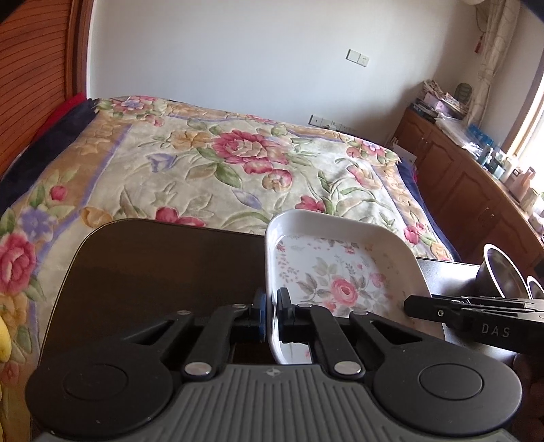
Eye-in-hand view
Find the distance between the floral blanket at 211,163 and the camera. Give it in millimetres. Leave out the unit.
695
does the dark wooden table at 163,272 exceed 91 millimeters in distance from the camera
yes
Taking depth into account, what's the distance between the dark wooden table at 163,272 and the floral blanket at 211,163 in millimetres? Leave out the unit.
597
Please estimate how far point 313,228 lies from point 311,265. Give it in millimetres. Leave out the unit.
32
Find the distance between point 404,155 and point 232,288. Give it in millimetres. Leave out the unit.
1913
How much larger is the depth of point 404,155 than that of point 313,228 in millimetres? Leave out the unit.
1462
What's the depth to point 116,193 in millimetres? Leave out the unit.
495
Camera-to-point 287,44 range in millimetres? Leave out the unit.
1304
